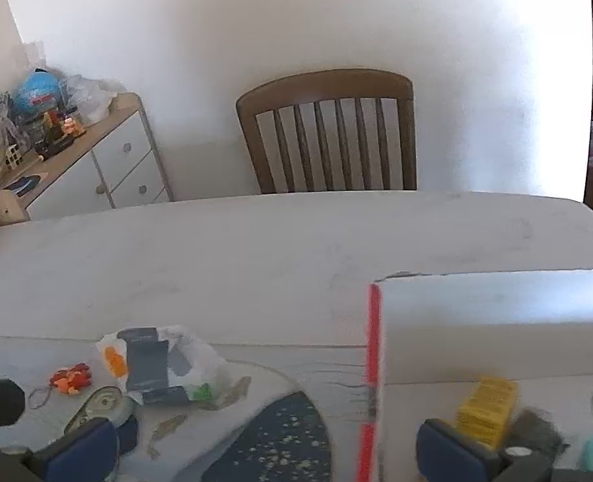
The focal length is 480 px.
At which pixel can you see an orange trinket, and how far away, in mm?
[73, 375], 443 mm

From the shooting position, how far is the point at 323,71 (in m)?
1.189

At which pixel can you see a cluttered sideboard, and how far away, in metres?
(96, 154), 1.145 metres

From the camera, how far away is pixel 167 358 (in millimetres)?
384

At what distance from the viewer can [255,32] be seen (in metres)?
1.215

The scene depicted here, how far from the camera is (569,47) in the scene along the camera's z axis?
1069 millimetres

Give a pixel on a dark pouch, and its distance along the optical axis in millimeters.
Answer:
[536,434], 293 millimeters

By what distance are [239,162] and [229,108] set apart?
17.0cm

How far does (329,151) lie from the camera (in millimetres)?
1315

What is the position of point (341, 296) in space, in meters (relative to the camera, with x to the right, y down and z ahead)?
(0.047, 0.057, 0.500)

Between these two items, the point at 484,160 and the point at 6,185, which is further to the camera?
the point at 484,160

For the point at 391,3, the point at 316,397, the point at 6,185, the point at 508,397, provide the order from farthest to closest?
the point at 391,3 → the point at 6,185 → the point at 316,397 → the point at 508,397

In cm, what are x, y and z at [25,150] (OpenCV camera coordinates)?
(-73.1, -27.1, 116.7)

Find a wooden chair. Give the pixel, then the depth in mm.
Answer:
[326,128], 1284 mm

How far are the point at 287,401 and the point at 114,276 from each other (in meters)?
0.336

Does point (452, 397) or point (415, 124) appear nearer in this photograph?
point (452, 397)

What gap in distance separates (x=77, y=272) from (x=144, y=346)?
316 mm

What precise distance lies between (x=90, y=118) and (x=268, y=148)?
1.687ft

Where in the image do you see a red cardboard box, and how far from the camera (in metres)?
(538, 316), 0.328 metres

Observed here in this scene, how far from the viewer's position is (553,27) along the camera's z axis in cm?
105.3

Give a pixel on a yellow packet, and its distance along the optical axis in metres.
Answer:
(488, 402), 0.299 metres

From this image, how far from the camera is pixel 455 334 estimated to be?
1.141ft

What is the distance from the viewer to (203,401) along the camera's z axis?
1.341 feet
